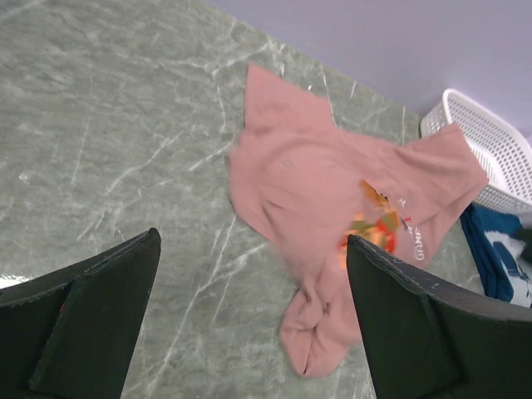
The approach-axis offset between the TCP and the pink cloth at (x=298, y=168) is 279 millimetres.
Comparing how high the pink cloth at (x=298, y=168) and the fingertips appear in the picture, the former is higher.
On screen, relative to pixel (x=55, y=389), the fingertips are higher.
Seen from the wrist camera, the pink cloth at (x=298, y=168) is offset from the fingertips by 53 millimetres to the right.
